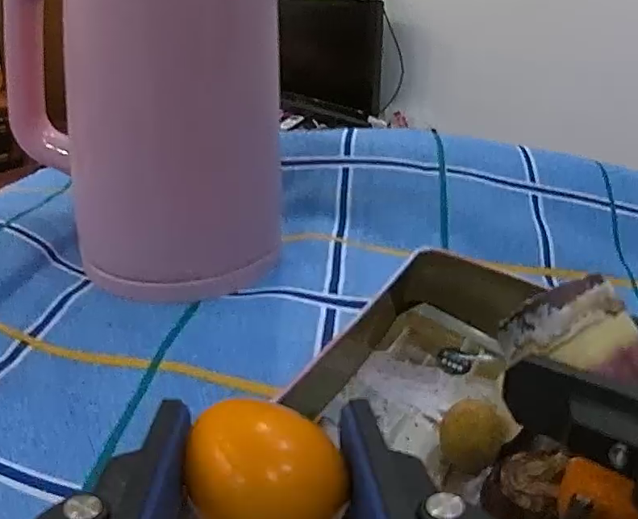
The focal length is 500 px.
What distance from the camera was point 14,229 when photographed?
286 millimetres

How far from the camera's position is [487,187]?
0.368m

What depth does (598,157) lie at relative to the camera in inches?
51.04

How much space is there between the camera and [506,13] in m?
1.363

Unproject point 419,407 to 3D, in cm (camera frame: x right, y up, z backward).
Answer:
(4.6, -6.5, -21.1)

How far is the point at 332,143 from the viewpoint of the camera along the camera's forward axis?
400mm

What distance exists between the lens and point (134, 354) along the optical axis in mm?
227

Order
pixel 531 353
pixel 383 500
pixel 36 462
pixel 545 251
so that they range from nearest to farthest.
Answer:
pixel 383 500, pixel 531 353, pixel 36 462, pixel 545 251

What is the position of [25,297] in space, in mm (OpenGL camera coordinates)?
(-171, -21, -252)

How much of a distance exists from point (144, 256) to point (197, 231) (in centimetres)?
3.4

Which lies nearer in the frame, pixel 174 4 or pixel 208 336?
pixel 174 4

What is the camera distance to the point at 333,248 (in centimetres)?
33.6

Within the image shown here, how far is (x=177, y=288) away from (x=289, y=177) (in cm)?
15.6

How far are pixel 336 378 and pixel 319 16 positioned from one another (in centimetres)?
184.9

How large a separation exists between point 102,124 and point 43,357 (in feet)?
0.410

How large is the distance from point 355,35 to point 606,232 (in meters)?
1.543

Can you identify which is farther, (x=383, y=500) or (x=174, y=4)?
(x=174, y=4)

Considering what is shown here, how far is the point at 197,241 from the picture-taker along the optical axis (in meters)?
0.268

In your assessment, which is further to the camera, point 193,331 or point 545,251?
point 545,251

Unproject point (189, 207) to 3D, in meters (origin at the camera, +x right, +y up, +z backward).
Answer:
(-0.069, 0.029, -0.258)

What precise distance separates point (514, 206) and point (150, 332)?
0.279 metres

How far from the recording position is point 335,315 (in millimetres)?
270

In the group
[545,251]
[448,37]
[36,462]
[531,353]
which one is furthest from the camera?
[448,37]
